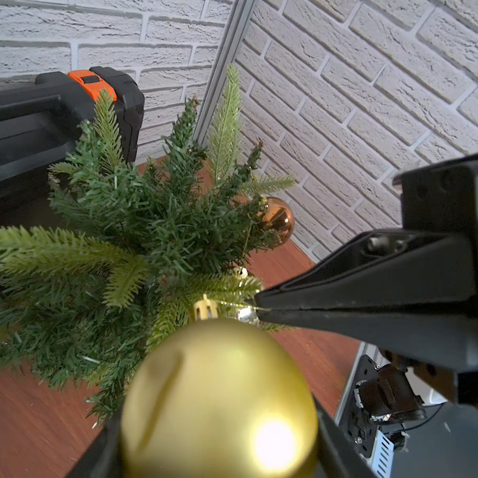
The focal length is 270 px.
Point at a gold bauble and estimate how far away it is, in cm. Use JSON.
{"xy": [220, 415], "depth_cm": 6.4}
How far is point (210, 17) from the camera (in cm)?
63.4
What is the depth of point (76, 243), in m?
0.144
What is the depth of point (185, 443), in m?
0.063
